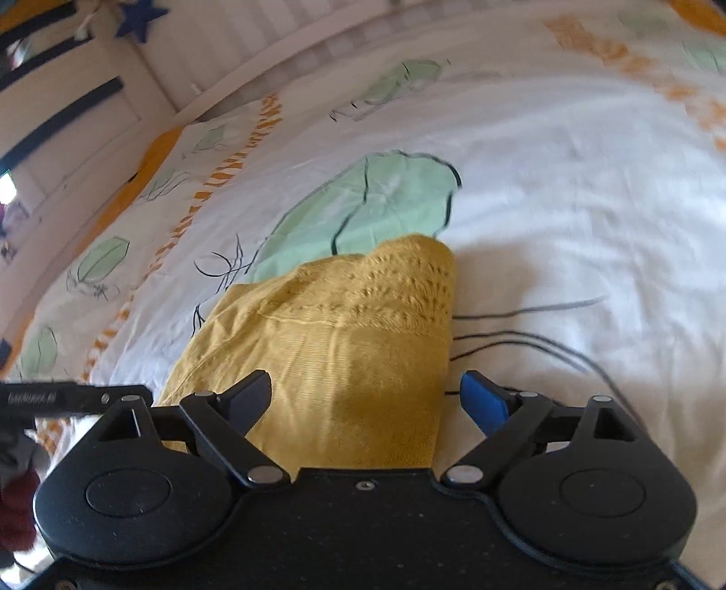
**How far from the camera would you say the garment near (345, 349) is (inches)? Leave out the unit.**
6.3

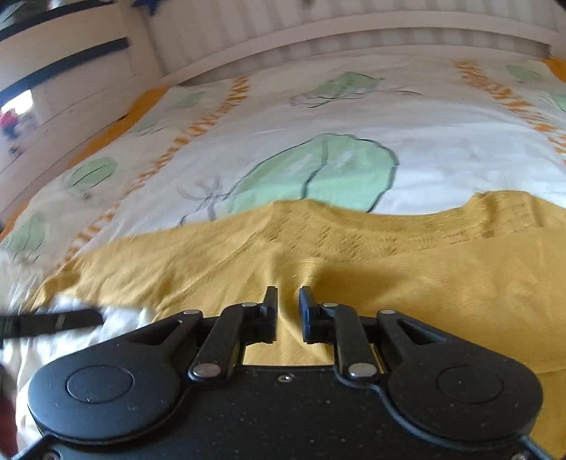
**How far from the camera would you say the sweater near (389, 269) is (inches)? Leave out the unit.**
7.2

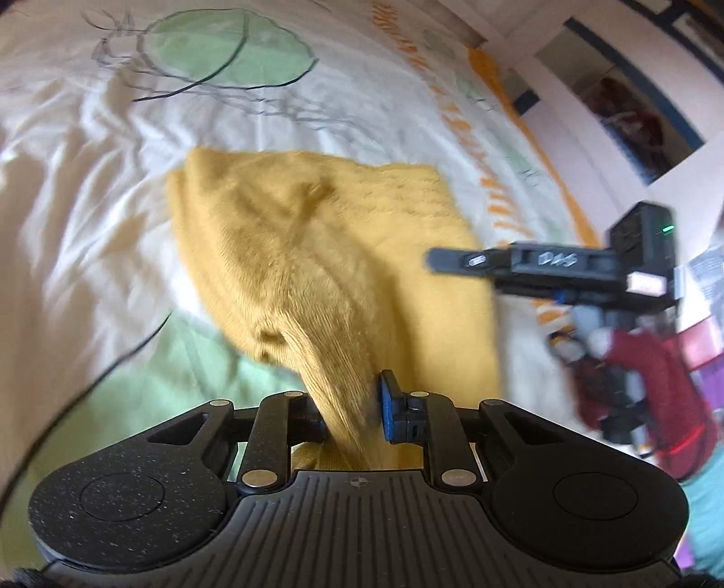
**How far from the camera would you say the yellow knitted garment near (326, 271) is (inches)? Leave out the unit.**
6.1

